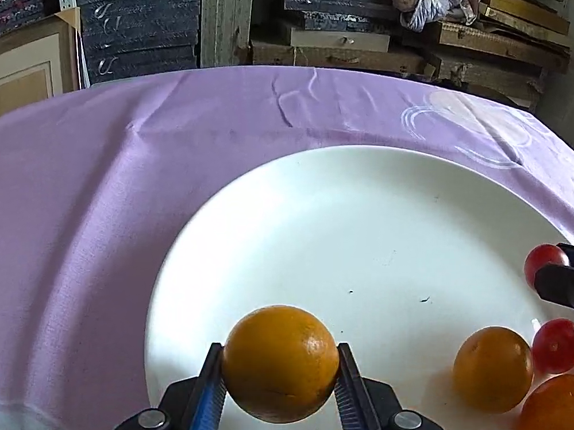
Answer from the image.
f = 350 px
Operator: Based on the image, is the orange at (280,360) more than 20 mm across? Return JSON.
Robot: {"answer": true}
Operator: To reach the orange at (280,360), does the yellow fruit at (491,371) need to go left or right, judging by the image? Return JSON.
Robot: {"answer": "left"}
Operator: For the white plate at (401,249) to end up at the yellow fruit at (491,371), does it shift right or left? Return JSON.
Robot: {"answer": "right"}
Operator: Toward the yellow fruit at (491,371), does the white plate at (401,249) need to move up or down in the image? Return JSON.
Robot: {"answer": "down"}
